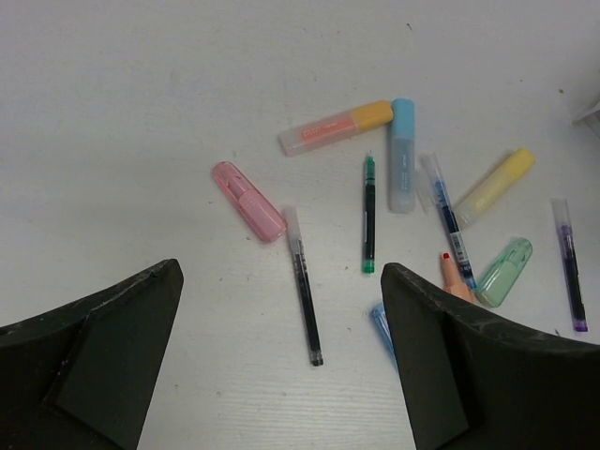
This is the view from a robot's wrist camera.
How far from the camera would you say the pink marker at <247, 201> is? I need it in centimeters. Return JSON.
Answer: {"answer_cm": 32.6}
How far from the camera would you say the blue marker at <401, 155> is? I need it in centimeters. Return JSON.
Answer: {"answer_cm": 36.5}
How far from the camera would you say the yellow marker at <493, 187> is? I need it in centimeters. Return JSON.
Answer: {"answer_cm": 38.0}
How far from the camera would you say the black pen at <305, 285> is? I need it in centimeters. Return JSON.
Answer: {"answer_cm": 32.6}
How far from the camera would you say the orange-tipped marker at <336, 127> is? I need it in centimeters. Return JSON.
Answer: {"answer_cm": 35.8}
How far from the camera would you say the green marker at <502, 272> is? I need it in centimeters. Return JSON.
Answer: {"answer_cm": 36.3}
